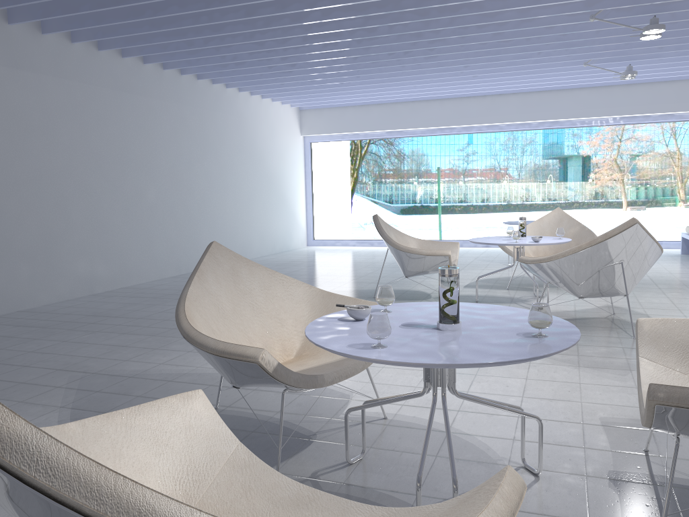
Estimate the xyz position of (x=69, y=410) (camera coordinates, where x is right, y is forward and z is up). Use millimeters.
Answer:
(-1251, 2715, -690)

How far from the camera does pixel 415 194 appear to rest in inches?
469

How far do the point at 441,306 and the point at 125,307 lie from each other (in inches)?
163

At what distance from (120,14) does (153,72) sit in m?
1.80

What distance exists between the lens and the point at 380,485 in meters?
1.94

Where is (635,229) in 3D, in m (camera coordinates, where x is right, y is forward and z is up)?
(1.80, 3.70, 0.18)

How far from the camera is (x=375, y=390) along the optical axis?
2.48m

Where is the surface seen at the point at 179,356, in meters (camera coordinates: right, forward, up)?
(-0.99, 3.59, -0.59)

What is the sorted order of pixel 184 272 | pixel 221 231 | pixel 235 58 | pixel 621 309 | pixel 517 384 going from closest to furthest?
pixel 517 384 → pixel 621 309 → pixel 235 58 → pixel 184 272 → pixel 221 231

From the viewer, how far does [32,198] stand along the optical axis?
17.5 feet

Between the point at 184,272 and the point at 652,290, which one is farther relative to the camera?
the point at 184,272

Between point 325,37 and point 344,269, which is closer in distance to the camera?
point 325,37

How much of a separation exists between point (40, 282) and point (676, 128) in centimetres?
1001

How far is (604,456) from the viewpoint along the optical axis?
6.95 ft

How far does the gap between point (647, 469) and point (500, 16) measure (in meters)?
4.43

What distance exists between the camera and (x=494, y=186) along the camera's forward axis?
1136 centimetres

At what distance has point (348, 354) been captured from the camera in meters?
1.55

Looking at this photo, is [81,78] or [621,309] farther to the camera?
[81,78]

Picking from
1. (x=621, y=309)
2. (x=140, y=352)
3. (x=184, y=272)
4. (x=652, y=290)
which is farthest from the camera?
(x=184, y=272)

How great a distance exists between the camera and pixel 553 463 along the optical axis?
2071 mm

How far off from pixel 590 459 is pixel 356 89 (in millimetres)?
7445

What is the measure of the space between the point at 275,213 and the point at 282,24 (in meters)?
4.71

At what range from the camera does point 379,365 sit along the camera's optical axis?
3294mm
